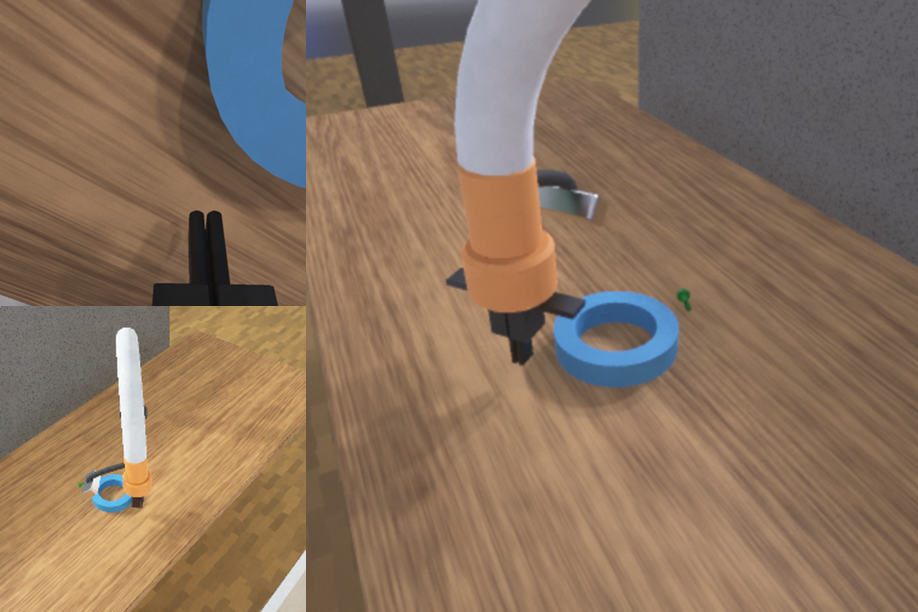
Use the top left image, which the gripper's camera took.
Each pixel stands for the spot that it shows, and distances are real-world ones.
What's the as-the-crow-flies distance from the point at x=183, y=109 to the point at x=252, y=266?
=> 0.110 m.
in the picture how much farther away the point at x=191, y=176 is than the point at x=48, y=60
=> 0.028 m.
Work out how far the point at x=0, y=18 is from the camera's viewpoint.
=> 0.108 m.
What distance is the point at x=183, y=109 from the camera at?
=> 0.123 m.
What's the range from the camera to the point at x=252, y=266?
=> 0.181 m.
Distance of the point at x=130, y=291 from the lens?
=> 0.206 m.
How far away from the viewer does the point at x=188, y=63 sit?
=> 0.112 m.
